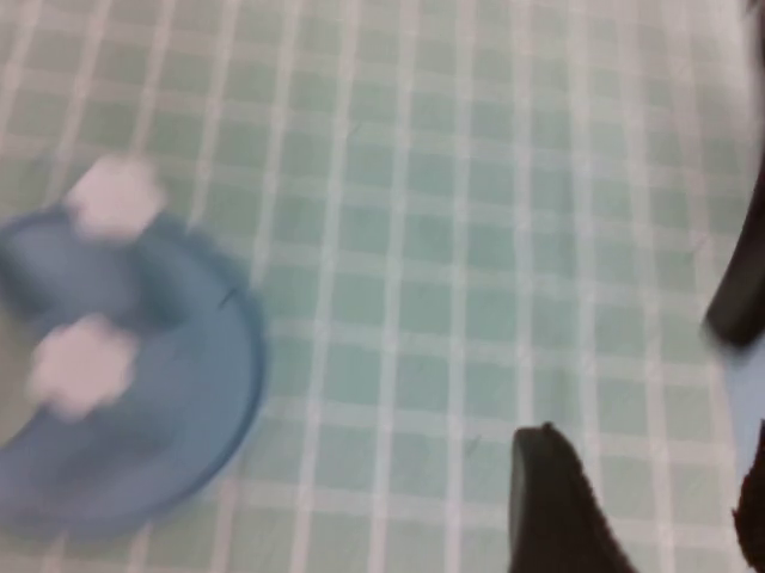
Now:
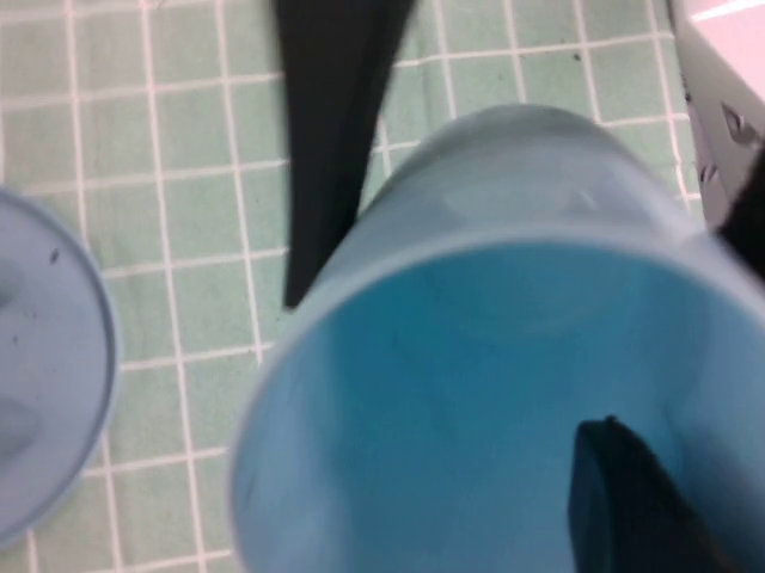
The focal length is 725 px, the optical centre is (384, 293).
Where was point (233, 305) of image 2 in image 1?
[365, 382]
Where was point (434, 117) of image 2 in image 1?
[567, 267]
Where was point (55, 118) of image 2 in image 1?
[251, 190]
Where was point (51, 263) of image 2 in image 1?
[219, 307]
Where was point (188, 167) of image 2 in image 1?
[352, 256]
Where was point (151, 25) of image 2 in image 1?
[347, 137]
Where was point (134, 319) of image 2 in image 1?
[277, 373]
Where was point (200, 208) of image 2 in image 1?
[355, 292]
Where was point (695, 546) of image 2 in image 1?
on the gripper
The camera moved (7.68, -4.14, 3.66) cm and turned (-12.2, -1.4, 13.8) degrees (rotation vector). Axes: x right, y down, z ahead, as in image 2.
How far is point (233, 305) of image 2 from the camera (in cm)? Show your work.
Match in image 1: (365, 382)
Lens distortion: small
Without the rotation = (365, 382) rotated by (12.2, 1.4, -13.8) degrees = (386, 228)
Shift in x = 386 - 233 = 153 px
Pixels from centre = 386 - 384 = 2 px
Depth = (focal length * move right - pixels from centre * move ahead) / shift = (725 * 7.68 - 2 * 3.66) / 153 = (5568 - 7.32) / 153 = 5560.68 / 153 = 36.3 cm
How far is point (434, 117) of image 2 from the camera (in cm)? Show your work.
Match in image 1: (567, 267)
Lens distortion: small
Without the rotation = (567, 267) rotated by (12.2, 1.4, -13.8) degrees = (562, 62)
Shift in x = 562 - 434 = 128 px
Pixels from centre = 562 - 384 = 178 px
Depth = (focal length * move right - pixels from centre * move ahead) / shift = (725 * 7.68 - 178 * 3.66) / 128 = (5568 - 651.48) / 128 = 4916.52 / 128 = 38.4 cm
